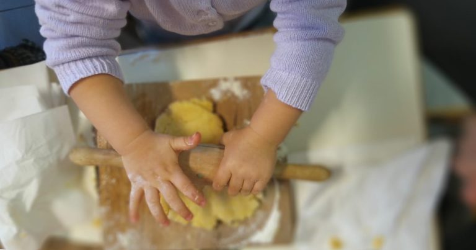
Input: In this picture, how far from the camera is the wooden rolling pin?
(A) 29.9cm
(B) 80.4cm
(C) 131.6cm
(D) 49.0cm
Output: (B) 80.4cm
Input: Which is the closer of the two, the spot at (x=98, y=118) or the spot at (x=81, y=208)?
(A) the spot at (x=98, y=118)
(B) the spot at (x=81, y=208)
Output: (A) the spot at (x=98, y=118)
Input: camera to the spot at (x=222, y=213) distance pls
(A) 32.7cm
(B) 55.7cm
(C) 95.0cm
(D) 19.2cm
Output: (C) 95.0cm
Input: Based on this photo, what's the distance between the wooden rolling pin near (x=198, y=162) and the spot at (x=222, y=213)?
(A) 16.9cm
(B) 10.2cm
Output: (A) 16.9cm
